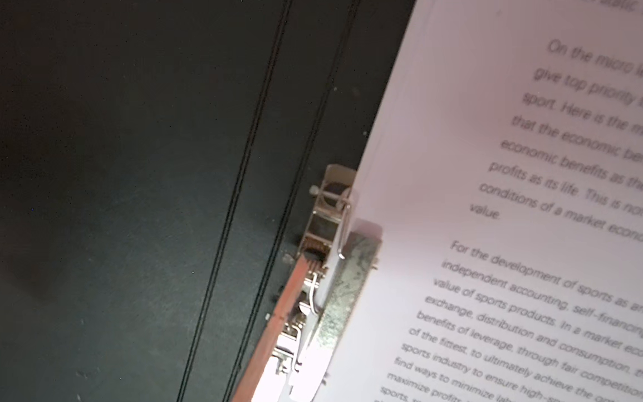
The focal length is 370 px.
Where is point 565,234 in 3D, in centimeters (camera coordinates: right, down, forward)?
(7.1, 1.1, 13.7)

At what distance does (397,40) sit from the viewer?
0.124 meters

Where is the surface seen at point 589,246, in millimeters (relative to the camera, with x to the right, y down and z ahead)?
(78, 14, 137)

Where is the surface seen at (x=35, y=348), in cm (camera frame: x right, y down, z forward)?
(-13.6, 6.6, 14.9)

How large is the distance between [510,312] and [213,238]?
104 millimetres

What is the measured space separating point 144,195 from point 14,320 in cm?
9.6

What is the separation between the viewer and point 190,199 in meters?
0.134

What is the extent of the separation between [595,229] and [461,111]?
0.172 feet

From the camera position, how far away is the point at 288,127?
0.421 feet

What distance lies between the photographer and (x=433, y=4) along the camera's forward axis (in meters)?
0.122

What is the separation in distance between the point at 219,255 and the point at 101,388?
0.300 ft

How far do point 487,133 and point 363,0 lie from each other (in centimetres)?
5.2

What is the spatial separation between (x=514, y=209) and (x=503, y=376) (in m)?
0.057

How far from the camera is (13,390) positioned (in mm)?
154

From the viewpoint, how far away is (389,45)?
0.408ft

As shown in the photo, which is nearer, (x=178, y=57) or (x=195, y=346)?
(x=178, y=57)

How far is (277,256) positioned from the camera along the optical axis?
0.454 feet

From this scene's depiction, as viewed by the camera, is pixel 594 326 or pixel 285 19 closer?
pixel 285 19

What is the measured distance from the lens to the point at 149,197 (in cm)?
13.3

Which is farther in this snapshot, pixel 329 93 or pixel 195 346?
pixel 195 346

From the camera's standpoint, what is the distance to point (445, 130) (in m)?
0.129
